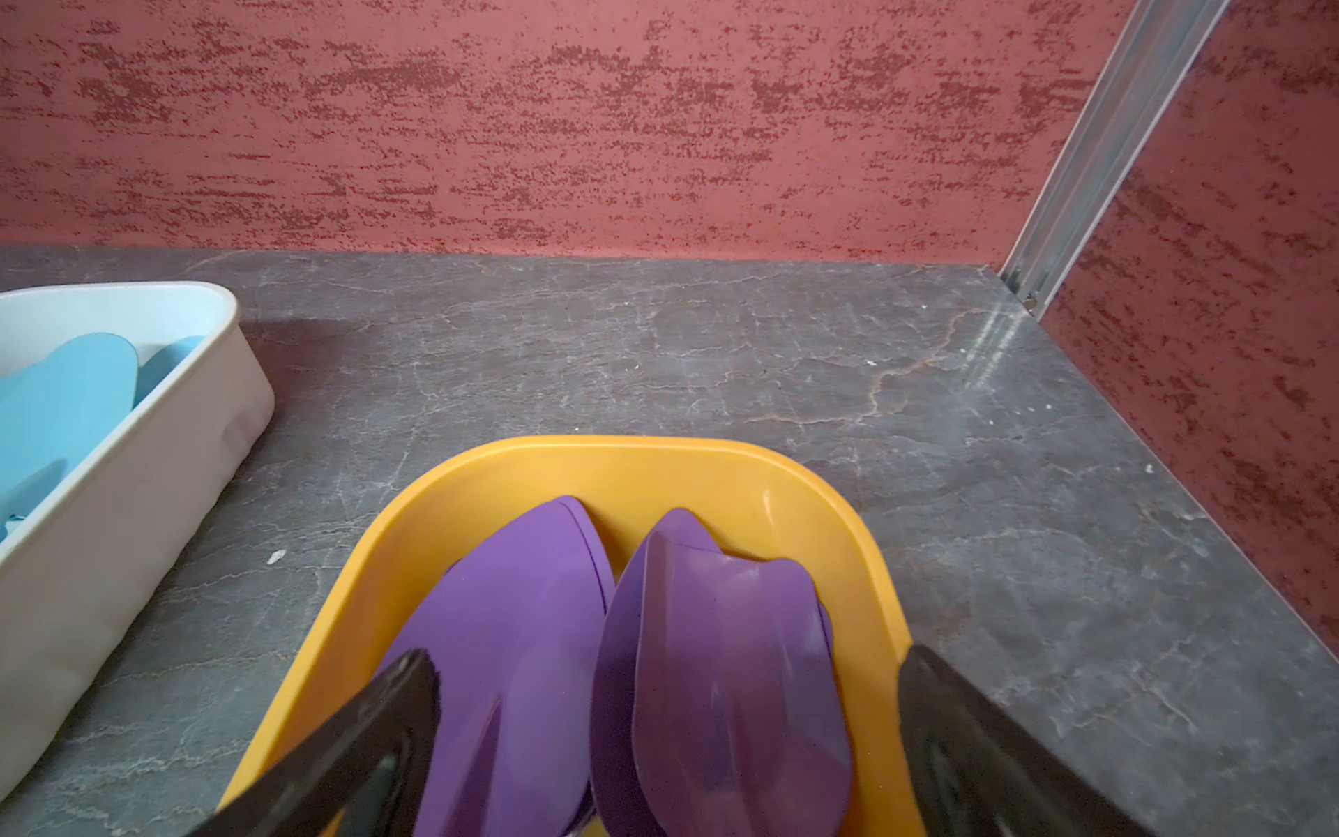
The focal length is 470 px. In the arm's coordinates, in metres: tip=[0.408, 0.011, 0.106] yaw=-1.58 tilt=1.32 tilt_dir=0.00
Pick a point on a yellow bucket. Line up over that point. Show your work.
Yellow bucket: at (769, 510)
Spot straight below the gripper: (666, 754)
Error right in the picture ~ 0.039 m
Error up in the picture ~ 0.073 m
Picture right, in the arm's axes = (cos(yaw), sin(yaw)) = (cos(-1.58), sin(-1.58)) = (-0.009, -1.000)
Picture up, in the arm's axes = (-sin(yaw), cos(yaw)) = (1.000, -0.009)
Move = error right * picture right + error up * picture up = 0.039 * (-0.009, -1.000) + 0.073 * (1.000, -0.009) = (0.073, -0.040) m
Goal = tip + move = (0.408, 0.011) + (0.073, -0.040) = (0.481, -0.029) m
Length of the move = sqrt(0.073**2 + (-0.040)**2) = 0.083 m
Lined up before moving (within 0.02 m)? 0.083 >= 0.02, so no
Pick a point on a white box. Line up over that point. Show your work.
White box: at (188, 443)
Spot straight below the gripper: (666, 754)
Error right in the picture ~ -0.218 m
Error up in the picture ~ 0.110 m
Picture right, in the arm's axes = (cos(yaw), sin(yaw)) = (cos(-1.58), sin(-1.58)) = (-0.009, -1.000)
Picture up, in the arm's axes = (-sin(yaw), cos(yaw)) = (1.000, -0.009)
Move = error right * picture right + error up * picture up = -0.218 * (-0.009, -1.000) + 0.110 * (1.000, -0.009) = (0.112, 0.217) m
Goal = tip + move = (0.408, 0.011) + (0.112, 0.217) = (0.520, 0.228) m
Length of the move = sqrt(0.112**2 + 0.217**2) = 0.244 m
Lined up before moving (within 0.02 m)? 0.244 >= 0.02, so no
